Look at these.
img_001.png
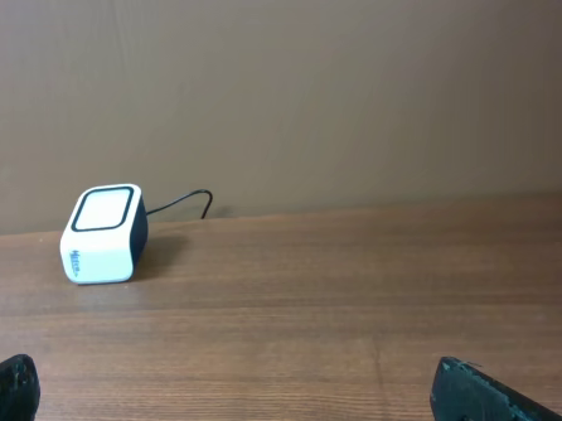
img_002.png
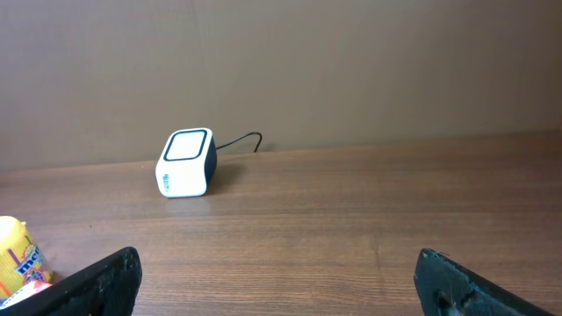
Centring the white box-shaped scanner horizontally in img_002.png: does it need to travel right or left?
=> right
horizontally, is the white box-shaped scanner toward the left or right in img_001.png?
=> left
